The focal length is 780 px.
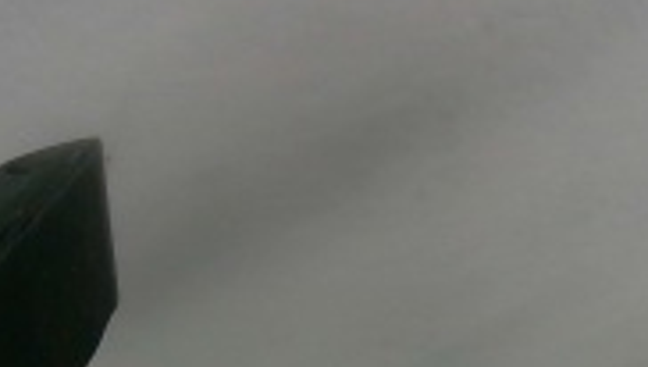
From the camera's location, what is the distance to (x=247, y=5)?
0.502ft

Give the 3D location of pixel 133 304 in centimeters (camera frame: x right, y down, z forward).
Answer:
(-4.1, 2.6, 16.9)

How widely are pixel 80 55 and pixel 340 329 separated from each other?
0.262 ft

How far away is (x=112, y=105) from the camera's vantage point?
0.516ft

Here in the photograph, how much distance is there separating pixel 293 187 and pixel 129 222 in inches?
1.38

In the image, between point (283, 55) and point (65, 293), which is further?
point (283, 55)

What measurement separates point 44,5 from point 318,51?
0.06 metres

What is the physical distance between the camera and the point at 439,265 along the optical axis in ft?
0.55

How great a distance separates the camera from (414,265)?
6.64 inches

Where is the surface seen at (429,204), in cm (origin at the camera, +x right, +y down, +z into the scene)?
(2.2, 0.4, 16.5)

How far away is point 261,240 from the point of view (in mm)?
166

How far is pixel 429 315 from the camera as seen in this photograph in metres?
0.17

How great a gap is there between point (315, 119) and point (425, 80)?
0.02 meters

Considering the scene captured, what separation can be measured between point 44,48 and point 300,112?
53 millimetres

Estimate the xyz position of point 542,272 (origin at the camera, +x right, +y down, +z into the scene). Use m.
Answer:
(0.048, 0.019, 0.170)

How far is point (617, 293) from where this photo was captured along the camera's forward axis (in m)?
0.17

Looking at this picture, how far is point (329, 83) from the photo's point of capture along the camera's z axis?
158 mm

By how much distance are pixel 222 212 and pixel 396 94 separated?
4.4cm

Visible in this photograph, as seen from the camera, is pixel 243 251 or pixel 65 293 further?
pixel 243 251

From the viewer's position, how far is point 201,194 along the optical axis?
0.16m

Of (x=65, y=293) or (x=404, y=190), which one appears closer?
(x=65, y=293)
